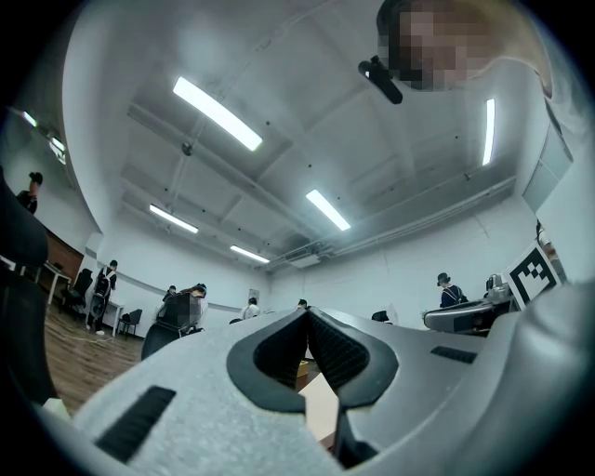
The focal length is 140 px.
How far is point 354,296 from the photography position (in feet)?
10.758

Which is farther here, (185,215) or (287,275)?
(287,275)

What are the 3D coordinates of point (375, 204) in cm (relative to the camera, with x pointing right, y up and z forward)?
(183.5, 88.5, 333.3)

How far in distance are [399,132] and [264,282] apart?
5.898 m

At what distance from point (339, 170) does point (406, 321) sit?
135.45 inches

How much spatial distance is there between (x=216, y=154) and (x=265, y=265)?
12.740 ft

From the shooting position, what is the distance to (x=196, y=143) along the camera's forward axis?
172.0 cm

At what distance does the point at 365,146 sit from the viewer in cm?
219.5

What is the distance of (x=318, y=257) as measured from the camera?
391.8cm

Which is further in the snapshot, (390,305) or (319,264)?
(319,264)

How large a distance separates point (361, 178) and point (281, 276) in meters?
4.211

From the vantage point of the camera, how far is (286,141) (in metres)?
2.119

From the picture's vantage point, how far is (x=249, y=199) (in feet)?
8.867

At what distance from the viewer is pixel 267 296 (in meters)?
5.087

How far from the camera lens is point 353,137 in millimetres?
2070

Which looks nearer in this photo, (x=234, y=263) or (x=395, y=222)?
(x=395, y=222)

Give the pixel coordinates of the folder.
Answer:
(321, 410)

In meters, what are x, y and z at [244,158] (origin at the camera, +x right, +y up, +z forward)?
(-1.080, 1.478, 2.281)
